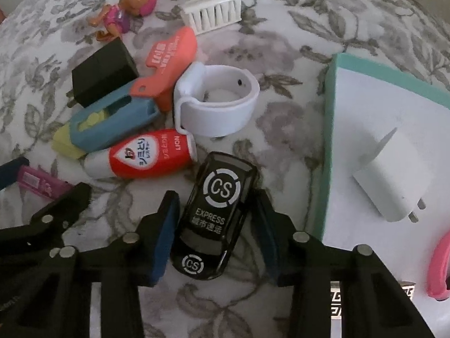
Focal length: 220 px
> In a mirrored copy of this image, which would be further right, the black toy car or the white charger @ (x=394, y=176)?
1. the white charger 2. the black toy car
2. the black toy car
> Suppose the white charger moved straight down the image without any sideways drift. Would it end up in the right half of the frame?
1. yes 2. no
1. yes
